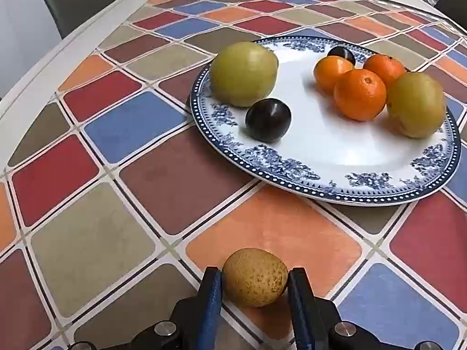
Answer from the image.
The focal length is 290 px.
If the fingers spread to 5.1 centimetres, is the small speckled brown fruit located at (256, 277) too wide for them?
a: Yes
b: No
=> b: No
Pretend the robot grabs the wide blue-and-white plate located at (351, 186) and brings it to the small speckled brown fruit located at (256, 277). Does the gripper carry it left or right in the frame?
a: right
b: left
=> b: left
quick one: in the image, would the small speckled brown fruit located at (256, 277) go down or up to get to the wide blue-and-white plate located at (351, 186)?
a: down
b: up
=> b: up
